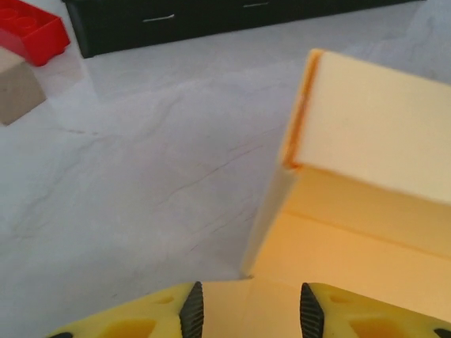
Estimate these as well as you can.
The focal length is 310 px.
Which half of the frame is the better place to drop a tool that must not touch the small tan block at (21,93), right or left?
Options: right | left
right
To protect a centred gripper from the red block at (32,32), on which side should a bumper pad go, left or right?
Options: right | left
left
If the picture stays fixed, which way must the frame move to put the small tan block at (21,93) in the centre, left or right?
Options: right | left
left
